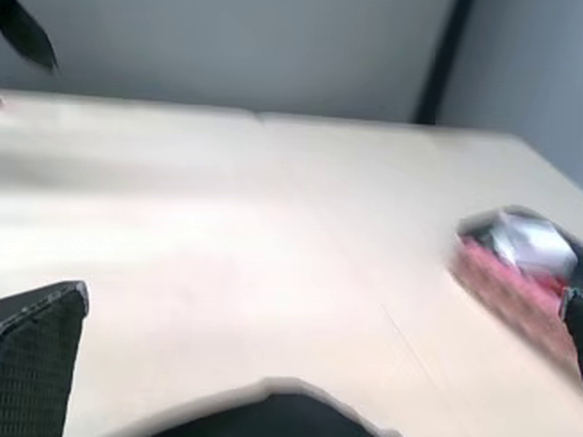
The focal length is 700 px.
The picture puts point (18, 411) at a depth of 7.6 centimetres.
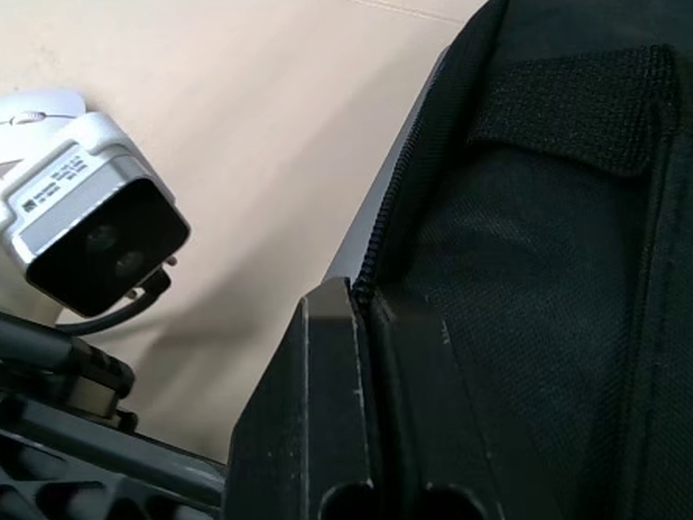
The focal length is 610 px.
The picture puts point (581, 154) at a depth of 12.5 centimetres.
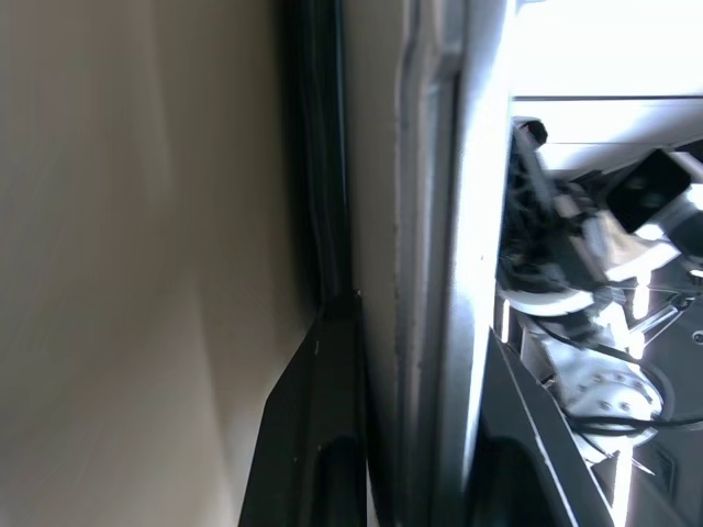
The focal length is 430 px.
The picture puts point (498, 464) at a depth of 6.0 centimetres.
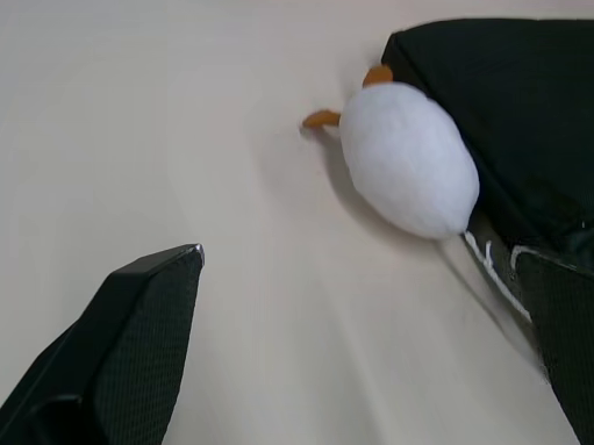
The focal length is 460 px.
The picture puts point (396, 424) at a depth of 16.8 centimetres.
